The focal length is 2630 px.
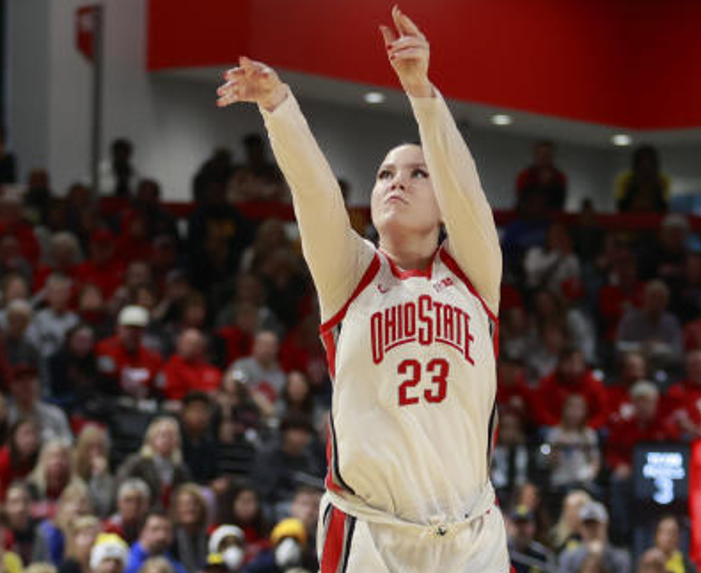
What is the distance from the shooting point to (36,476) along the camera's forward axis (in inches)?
636

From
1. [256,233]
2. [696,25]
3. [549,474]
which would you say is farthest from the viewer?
[696,25]

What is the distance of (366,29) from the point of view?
26.8m

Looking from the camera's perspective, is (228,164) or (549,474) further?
(228,164)

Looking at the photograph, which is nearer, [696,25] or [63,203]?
[63,203]

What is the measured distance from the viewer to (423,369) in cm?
655

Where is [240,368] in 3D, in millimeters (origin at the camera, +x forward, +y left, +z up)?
(19732, 823, -610)

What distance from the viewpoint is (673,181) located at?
30.9 meters

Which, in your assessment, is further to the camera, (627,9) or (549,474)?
(627,9)

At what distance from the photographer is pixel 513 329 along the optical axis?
74.1 feet

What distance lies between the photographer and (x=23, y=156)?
2483 centimetres

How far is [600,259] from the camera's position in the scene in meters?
24.8

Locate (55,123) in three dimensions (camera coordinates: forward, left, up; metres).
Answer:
(24.79, 2.77, 1.54)

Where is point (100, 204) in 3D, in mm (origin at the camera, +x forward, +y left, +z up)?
(22821, 2168, 710)

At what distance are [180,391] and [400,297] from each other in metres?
12.7

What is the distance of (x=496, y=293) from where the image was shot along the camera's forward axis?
690cm

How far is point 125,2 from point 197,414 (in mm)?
8939

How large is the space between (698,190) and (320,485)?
13811 mm

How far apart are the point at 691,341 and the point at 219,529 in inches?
337

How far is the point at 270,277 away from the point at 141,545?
7.05 metres

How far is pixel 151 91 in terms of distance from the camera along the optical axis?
84.5 ft

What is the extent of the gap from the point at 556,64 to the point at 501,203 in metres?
1.86

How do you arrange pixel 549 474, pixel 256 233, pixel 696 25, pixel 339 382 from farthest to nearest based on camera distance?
pixel 696 25, pixel 256 233, pixel 549 474, pixel 339 382
